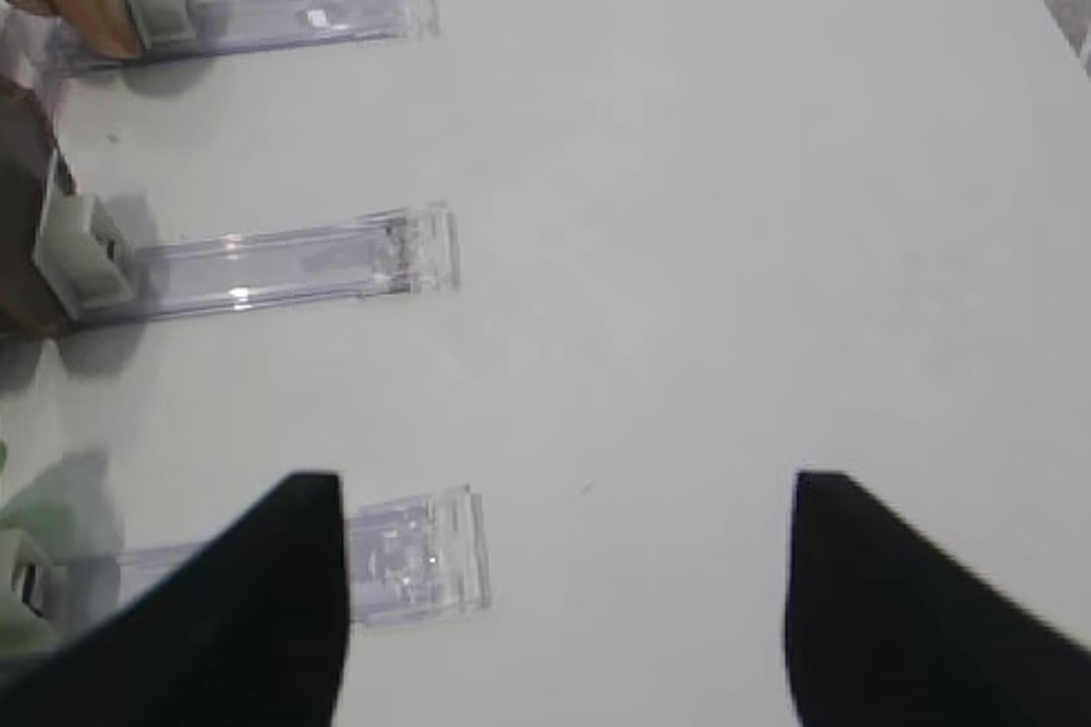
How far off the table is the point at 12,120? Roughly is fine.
69 mm
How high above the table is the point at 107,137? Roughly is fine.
0 mm
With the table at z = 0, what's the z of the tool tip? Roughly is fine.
205 mm
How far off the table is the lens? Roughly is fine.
319 mm
